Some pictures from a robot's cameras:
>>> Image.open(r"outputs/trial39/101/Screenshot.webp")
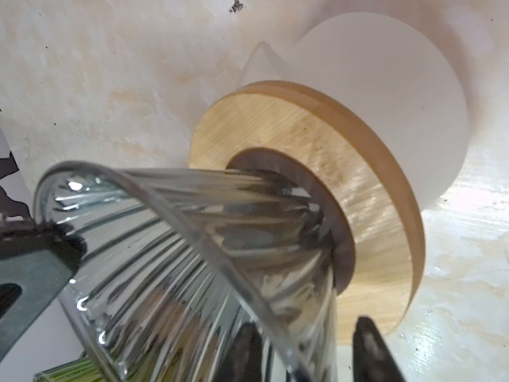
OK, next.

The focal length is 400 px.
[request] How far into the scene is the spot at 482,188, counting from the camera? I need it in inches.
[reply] 7.7
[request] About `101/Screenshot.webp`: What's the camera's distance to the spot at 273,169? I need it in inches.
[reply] 5.6
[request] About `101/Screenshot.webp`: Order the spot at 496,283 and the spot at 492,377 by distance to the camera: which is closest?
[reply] spot at 496,283
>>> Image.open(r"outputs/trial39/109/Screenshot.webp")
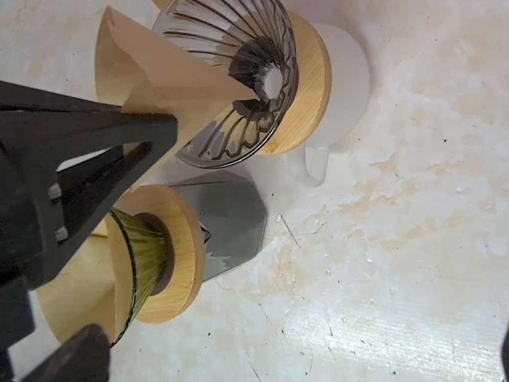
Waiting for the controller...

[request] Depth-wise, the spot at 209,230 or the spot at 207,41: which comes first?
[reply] spot at 207,41
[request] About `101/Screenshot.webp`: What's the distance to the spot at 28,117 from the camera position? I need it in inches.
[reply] 21.9
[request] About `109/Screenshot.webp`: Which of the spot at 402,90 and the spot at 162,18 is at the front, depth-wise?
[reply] spot at 162,18
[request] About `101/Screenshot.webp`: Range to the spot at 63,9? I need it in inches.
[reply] 14.9
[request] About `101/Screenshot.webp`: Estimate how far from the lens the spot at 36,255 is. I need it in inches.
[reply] 5.3
